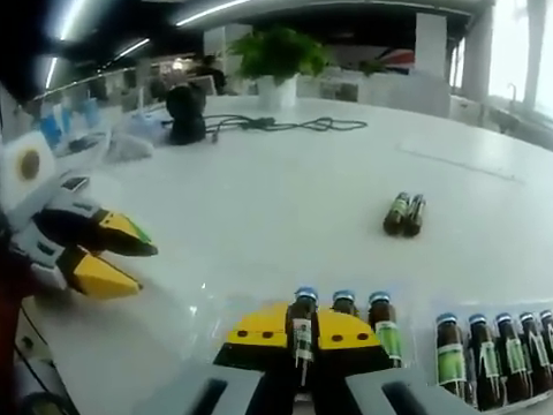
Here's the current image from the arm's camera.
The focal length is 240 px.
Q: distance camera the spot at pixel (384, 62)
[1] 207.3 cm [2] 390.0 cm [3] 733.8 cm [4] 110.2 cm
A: [2]
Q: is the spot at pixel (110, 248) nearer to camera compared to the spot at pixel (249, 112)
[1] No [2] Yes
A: [2]
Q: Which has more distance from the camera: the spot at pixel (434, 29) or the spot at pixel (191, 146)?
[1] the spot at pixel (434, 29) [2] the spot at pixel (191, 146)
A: [1]
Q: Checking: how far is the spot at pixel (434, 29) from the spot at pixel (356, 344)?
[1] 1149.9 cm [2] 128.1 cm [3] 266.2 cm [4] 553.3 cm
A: [4]
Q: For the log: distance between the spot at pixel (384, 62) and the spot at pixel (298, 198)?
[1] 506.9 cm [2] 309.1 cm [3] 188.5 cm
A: [1]
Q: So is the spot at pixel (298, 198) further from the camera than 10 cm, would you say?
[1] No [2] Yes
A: [2]
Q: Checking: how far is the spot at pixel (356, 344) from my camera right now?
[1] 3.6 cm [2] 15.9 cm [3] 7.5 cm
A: [3]
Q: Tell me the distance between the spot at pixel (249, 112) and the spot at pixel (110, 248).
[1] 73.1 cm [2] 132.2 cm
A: [1]
